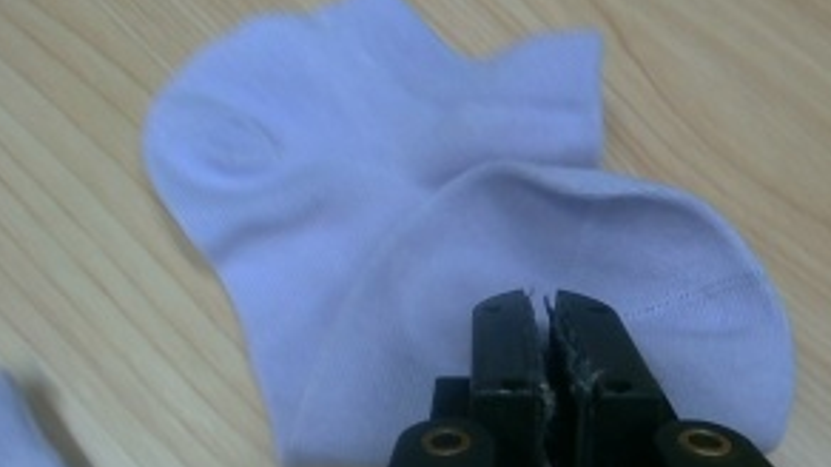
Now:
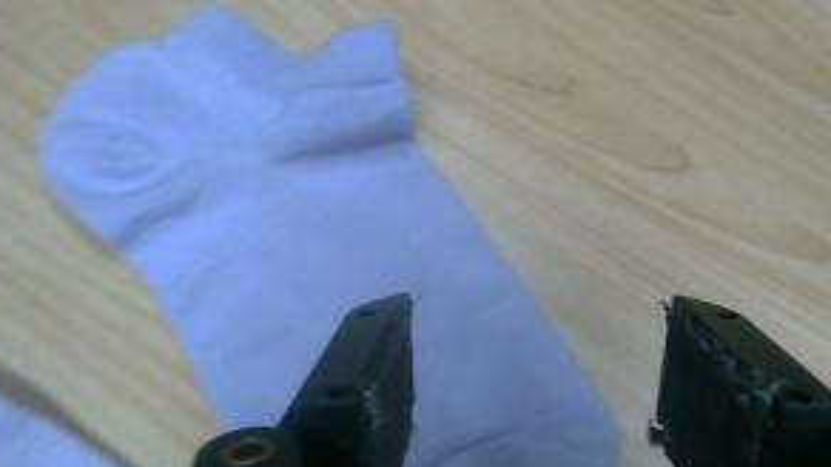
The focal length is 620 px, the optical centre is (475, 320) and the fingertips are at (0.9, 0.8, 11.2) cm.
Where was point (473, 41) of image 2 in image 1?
[772, 165]
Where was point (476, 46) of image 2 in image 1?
[775, 172]
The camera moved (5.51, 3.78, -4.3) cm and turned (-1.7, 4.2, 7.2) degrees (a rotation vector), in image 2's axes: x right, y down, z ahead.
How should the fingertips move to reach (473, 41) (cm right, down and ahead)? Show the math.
In image 1: (772, 165)
Lens distortion: small
Without the rotation = (772, 165) rotated by (1.7, -4.2, -7.2) degrees = (698, 118)
Parallax in x = 698 - 473 = 225 px
Pixels from centre = 698 - 475 = 223 px
Depth = (focal length × move right - pixels from centre × move ahead) / parallax = (620 × 5.51 - 223 × (-4.3)) / 225 = (3416.2 - (-958.9)) / 225 = 4375.1 / 225 = 19.4 cm
Right of the camera = (x - centre x) × depth / focal length = (473 - 475) × 19.4 / 620 = -0.1 cm
Down from the camera = (y - centre y) × depth / focal length = (41 - 320) × 19.4 / 620 = -8.7 cm
Offset = (right, down, depth) - fingertips = (-0.1, -8.7, 19.4) - (0.9, 0.8, 11.2) = (-1.0, -9.5, 8.2) cm
Between the fingers? no
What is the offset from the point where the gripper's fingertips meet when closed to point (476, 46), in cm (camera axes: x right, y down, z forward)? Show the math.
In image 1: (775, 172)
Lens distortion: small
Without the rotation = (775, 172) rotated by (1.7, -4.2, -7.2) degrees = (702, 124)
Parallax in x = 702 - 476 = 226 px
Pixels from centre = 702 - 475 = 227 px
Depth = (focal length × move right - pixels from centre × move ahead) / parallax = (620 × 5.51 - 227 × (-4.3)) / 226 = (3416.2 - (-976.1)) / 226 = 4392.3 / 226 = 19.4 cm
Right of the camera = (x - centre x) × depth / focal length = (476 - 475) × 19.4 / 620 = 0.0 cm
Down from the camera = (y - centre y) × depth / focal length = (46 - 320) × 19.4 / 620 = -8.6 cm
Offset = (right, down, depth) - fingertips = (0.0, -8.6, 19.4) - (0.9, 0.8, 11.2) = (-0.9, -9.4, 8.2) cm
Between the fingers? no
